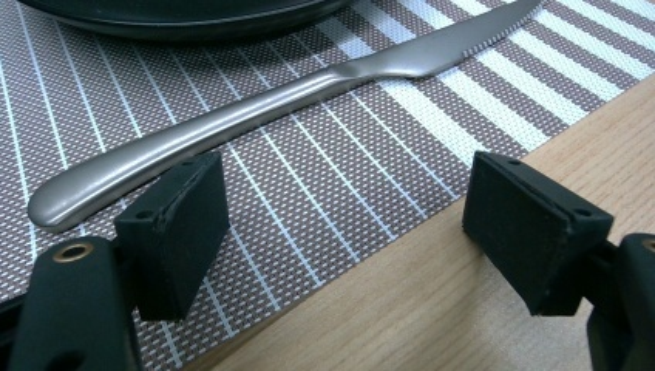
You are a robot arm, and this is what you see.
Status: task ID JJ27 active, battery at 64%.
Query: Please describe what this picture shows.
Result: A metal table knife lies on a striped woven placemat on a wooden surface, with part of a dark, rounded object at the top and two black gripper fingers in the foreground.
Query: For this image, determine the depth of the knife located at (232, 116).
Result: 119 millimetres
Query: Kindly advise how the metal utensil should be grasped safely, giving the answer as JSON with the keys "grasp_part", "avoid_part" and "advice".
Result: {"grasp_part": "handle", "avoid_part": "serrated blade", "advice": "Close the fingers across the handle and lift gently, keeping the blade directed away from people."}
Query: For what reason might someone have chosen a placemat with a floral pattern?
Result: The placemat has a striped pattern rather than a floral one.
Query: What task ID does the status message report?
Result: The task ID is JJ27.
